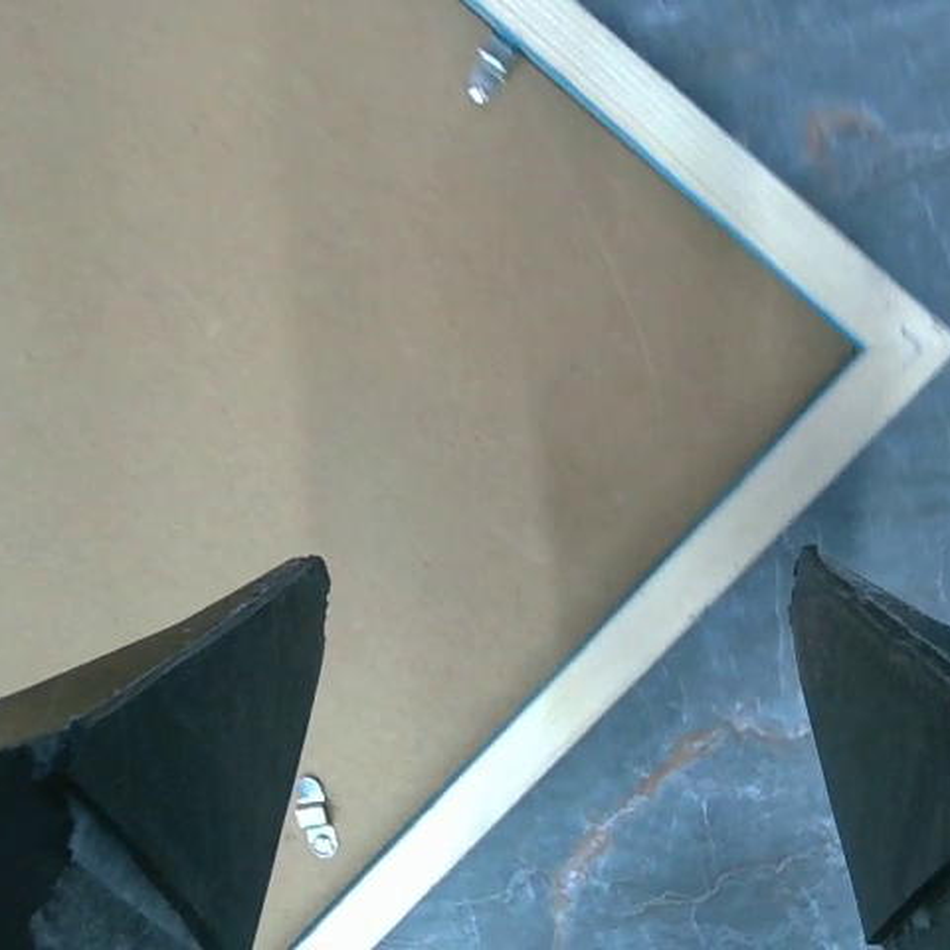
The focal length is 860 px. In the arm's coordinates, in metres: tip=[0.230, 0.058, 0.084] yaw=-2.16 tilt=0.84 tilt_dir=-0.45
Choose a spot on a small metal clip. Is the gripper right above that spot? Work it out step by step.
Small metal clip: pixel (309, 810)
Where the gripper would land: (602, 528)
Error right in the image ~ -0.081 m
Error up in the image ~ -0.079 m
Image right, in the arm's axes = (cos(yaw), sin(yaw)) = (cos(-2.16), sin(-2.16)) = (-0.556, -0.831)
Image up, in the arm's axes = (-sin(yaw), cos(yaw)) = (0.831, -0.556)
Move = error right * image right + error up * image up = -0.081 * (-0.556, -0.831) + (-0.079) * (0.831, -0.556) = (-0.021, 0.111) m
New position = tip + move = (0.230, 0.058) + (-0.021, 0.111) = (0.209, 0.169) m
Length of the move = sqrt((-0.021)**2 + 0.111**2) = 0.113 m
Lined up (within 0.02 m)? 0.113 >= 0.02, so no
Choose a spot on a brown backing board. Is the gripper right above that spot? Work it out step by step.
Brown backing board: pixel (204, 307)
Where the gripper would land: (602, 528)
Error right in the image ~ -0.106 m
Error up in the image ~ 0.058 m
Image right, in the arm's axes = (cos(yaw), sin(yaw)) = (cos(-2.16), sin(-2.16)) = (-0.556, -0.831)
Image up, in the arm's axes = (-sin(yaw), cos(yaw)) = (0.831, -0.556)
Move = error right * image right + error up * image up = -0.106 * (-0.556, -0.831) + 0.058 * (0.831, -0.556) = (0.107, 0.056) m
New position = tip + move = (0.230, 0.058) + (0.107, 0.056) = (0.337, 0.114) m
Length of the move = sqrt(0.107**2 + 0.056**2) = 0.121 m
Lined up (within 0.02 m)? 0.121 >= 0.02, so no
